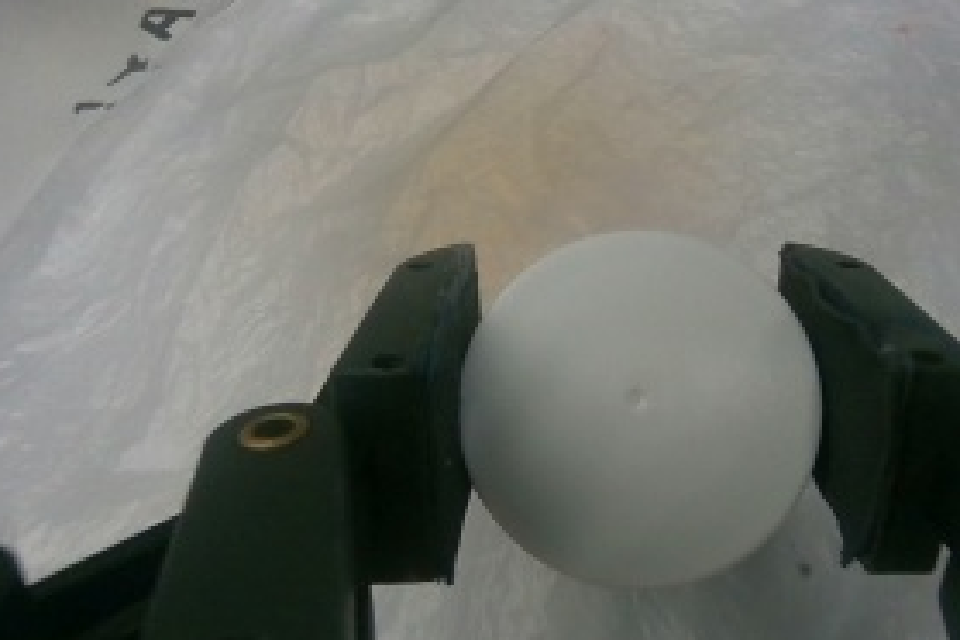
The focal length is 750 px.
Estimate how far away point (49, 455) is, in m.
0.18
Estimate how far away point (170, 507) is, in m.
0.16
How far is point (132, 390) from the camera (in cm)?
18.3
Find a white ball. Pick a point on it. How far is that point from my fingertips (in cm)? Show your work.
Where the fingertips would meet: at (622, 323), depth ≈ 10.8 cm
White ball: at (641, 387), depth ≈ 7.5 cm
Ahead = object depth − fingertip depth = 7.5 − 10.8 = -3.3 cm
Right of the fingertips ≈ 0.0 cm
Down from the fingertips ≈ 0.8 cm
Distance = √(ahead² + right² + down²) = √((-3.3)² + 0.0² + 0.8²) = 3.4 cm
